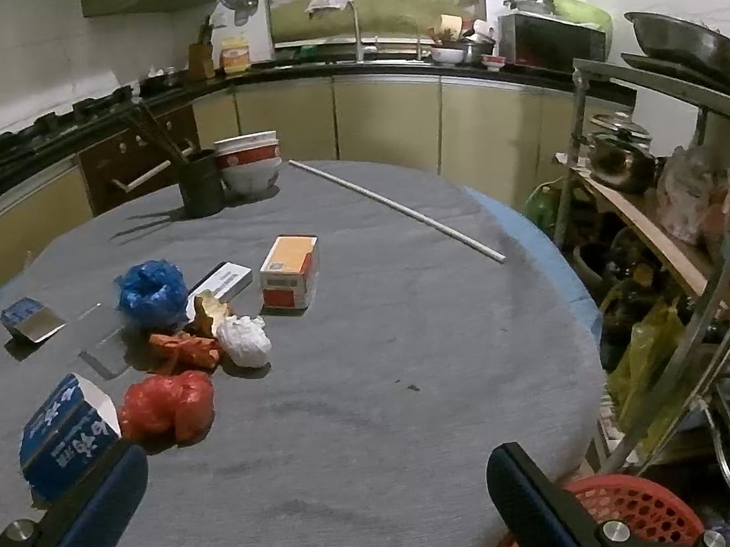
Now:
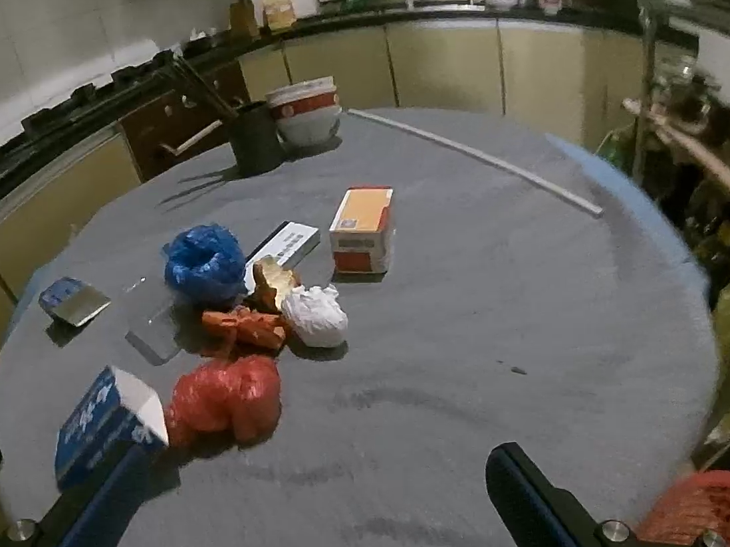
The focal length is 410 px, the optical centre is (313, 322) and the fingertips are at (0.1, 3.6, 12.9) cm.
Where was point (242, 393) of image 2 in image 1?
[183, 398]
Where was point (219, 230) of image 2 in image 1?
[167, 266]
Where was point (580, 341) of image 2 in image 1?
[471, 365]
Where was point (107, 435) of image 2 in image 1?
[70, 428]
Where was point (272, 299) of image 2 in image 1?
[209, 326]
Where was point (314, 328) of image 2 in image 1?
[243, 350]
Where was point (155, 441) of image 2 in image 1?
[110, 434]
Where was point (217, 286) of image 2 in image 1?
[163, 313]
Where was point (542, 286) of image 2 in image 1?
[442, 320]
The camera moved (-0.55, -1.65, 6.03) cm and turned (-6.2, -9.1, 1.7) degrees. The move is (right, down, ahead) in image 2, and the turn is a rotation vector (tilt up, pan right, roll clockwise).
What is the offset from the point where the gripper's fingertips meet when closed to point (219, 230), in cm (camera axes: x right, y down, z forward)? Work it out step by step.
Same point in image 1: (167, 266)
Lens distortion: too large to triangulate
Depth by eye ≈ 32.4 cm
Right of the camera ≈ -7.7 cm
Down from the camera ≈ -7.5 cm
Offset = (right, down, depth) - fingertips = (-7.7, -7.5, 32.4) - (0.1, 3.6, 12.9) = (-7.8, -11.1, 19.5) cm
Between the fingers? no
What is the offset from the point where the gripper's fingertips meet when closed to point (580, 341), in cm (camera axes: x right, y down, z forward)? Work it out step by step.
Same point in image 1: (471, 365)
Lens distortion: too large to triangulate
Depth by eye ≈ 25.5 cm
Right of the camera ≈ 19.6 cm
Down from the camera ≈ 1.3 cm
Offset = (right, down, depth) - fingertips = (19.6, 1.3, 25.5) - (0.1, 3.6, 12.9) = (19.5, -2.3, 12.6) cm
Between the fingers? no
